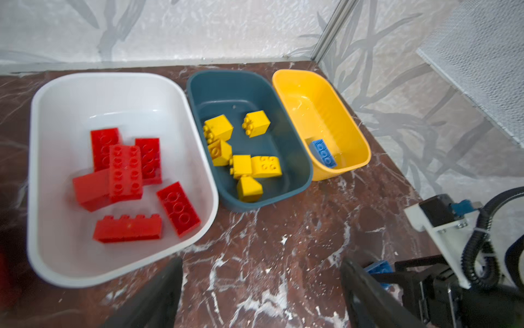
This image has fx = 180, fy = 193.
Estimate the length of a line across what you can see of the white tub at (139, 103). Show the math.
Real size ≈ 24.7 cm
Edges: (122, 73), (122, 274)
Apparent size = 274 - 73 = 201 px
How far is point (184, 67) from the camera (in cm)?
40.2
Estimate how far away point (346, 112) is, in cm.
41.4
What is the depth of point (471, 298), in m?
0.191
